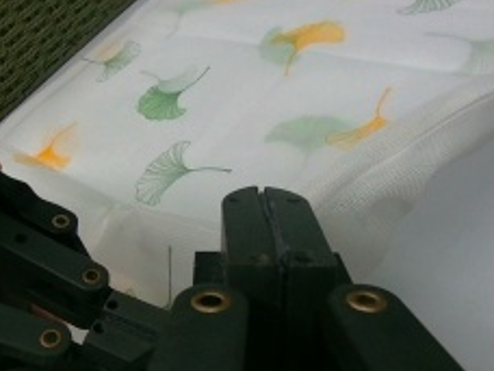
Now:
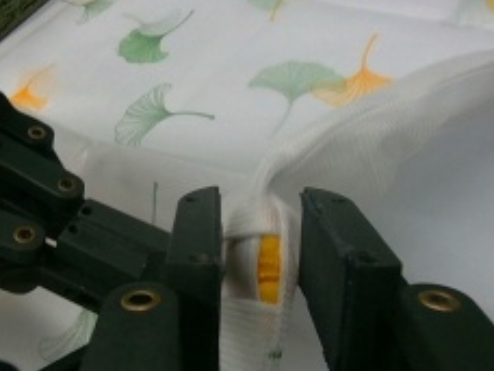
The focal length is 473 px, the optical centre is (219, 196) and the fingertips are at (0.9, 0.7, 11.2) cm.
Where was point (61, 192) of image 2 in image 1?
[86, 284]
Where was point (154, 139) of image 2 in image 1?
[173, 195]
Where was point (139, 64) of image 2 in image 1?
[158, 120]
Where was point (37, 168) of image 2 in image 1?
[62, 259]
